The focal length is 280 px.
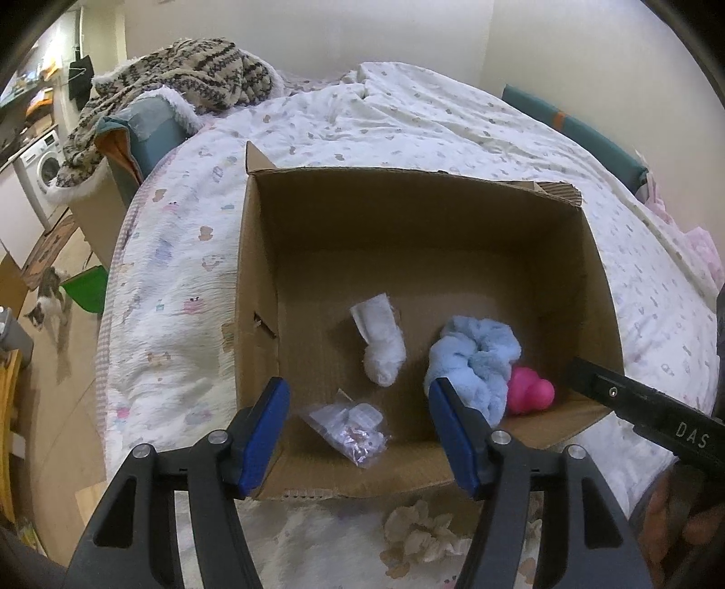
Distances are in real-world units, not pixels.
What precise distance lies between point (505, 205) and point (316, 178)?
149mm

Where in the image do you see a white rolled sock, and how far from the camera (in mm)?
(380,340), 211 mm

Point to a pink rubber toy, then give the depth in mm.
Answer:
(530,392), 207 mm

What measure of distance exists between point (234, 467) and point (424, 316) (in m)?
0.208

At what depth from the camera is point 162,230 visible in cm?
26.8

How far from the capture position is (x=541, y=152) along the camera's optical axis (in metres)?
0.681

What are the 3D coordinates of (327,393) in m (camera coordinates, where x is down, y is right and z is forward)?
(0.068, -0.025, 0.215)

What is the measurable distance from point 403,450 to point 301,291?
0.509ft

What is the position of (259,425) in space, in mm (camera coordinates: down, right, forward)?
(40, -34, 84)

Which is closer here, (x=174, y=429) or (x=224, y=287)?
(x=174, y=429)

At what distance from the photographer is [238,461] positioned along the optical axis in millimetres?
67

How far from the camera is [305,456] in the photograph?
0.602 ft

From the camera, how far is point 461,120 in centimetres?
84.5

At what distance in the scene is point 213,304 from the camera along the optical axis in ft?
0.832

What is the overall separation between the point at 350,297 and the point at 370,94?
3.131ft

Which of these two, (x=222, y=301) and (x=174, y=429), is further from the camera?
(x=222, y=301)

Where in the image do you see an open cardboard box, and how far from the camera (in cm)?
(408, 217), 21.2 cm

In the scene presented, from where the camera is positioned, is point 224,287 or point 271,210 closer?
point 271,210

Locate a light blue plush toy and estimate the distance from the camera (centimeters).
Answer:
(471, 357), 19.6 centimeters

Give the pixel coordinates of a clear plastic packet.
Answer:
(354, 428)

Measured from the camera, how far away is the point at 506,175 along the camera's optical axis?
1.817 ft

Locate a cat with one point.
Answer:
(47,303)

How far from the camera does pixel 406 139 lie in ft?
1.905
